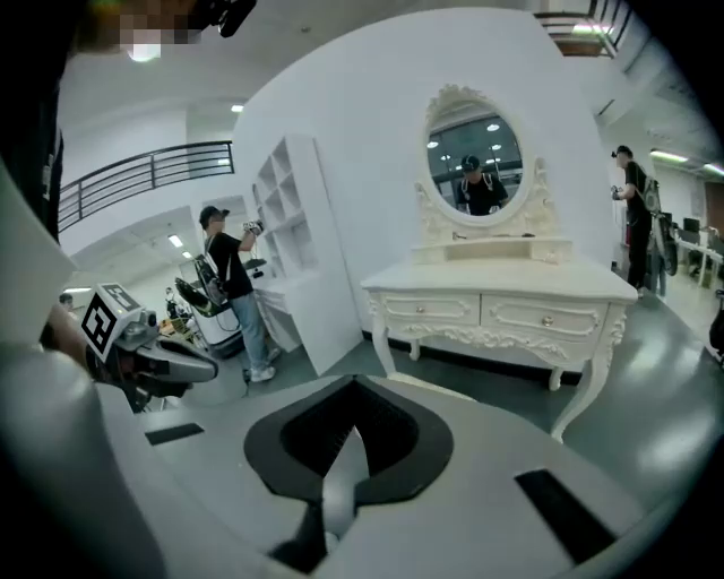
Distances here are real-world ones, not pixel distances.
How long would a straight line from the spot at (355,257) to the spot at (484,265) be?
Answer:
From the spot at (355,257) to the spot at (484,265) it is 87.0 centimeters.
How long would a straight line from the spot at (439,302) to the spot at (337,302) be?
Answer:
From the spot at (439,302) to the spot at (337,302) it is 91.8 centimeters.
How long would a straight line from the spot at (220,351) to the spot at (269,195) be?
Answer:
From the spot at (220,351) to the spot at (269,195) it is 190.3 centimeters.
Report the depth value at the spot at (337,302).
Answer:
Looking through the camera, the spot at (337,302) is about 134.0 centimeters away.
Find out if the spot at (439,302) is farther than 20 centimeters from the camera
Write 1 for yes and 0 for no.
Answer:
1
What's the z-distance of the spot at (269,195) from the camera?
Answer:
Seen from the camera, the spot at (269,195) lies at a depth of 134.4 centimeters.
